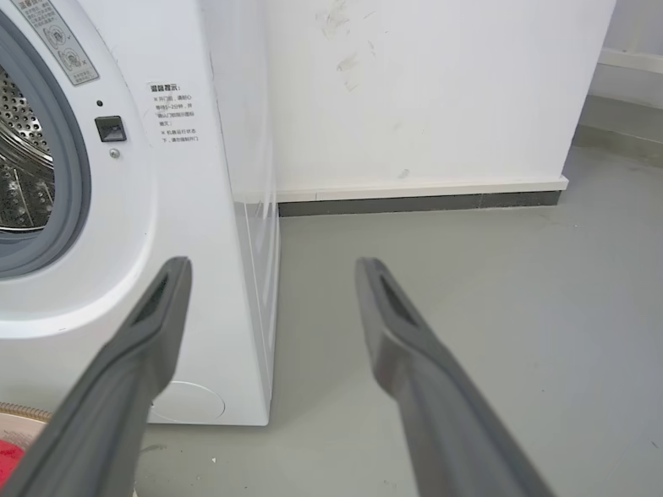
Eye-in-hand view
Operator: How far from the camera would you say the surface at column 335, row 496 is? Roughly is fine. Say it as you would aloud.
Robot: Twenty-two inches.
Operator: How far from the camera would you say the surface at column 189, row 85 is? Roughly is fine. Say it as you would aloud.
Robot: Twelve inches.
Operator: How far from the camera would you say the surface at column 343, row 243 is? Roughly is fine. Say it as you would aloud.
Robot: Forty inches.
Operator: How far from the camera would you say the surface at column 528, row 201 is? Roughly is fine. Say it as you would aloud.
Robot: Forty-three inches.
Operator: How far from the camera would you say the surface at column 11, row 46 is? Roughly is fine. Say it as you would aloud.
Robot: Eleven inches.
